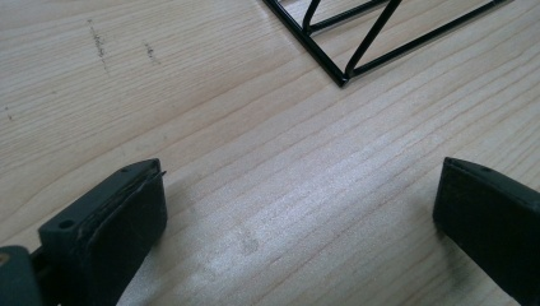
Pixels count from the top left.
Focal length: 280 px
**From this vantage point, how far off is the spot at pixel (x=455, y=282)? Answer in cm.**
8.8

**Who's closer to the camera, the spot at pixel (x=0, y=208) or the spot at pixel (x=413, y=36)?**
spot at pixel (x=0, y=208)

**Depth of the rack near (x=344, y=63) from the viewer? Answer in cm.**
12.9

